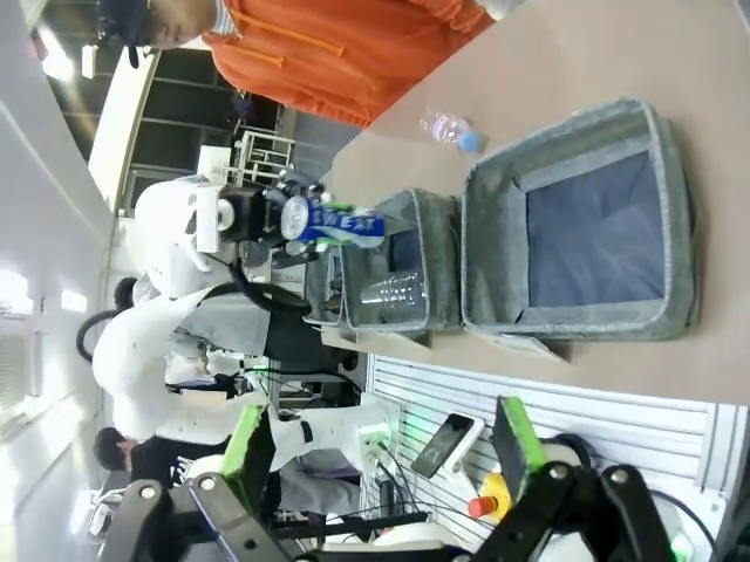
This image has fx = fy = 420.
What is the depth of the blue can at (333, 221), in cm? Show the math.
Actual span ≈ 4.8 cm
Opposite edges: (330, 242), (336, 204)
Apparent span = √((336 - 330)² + (242 - 204)²) = 38 px
Depth = focal length × actual span / apparent span = 420 × 4.8 / 38 = 53.1 cm
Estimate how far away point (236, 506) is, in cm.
8.7
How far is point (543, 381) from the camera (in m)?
0.508
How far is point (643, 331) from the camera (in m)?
0.325
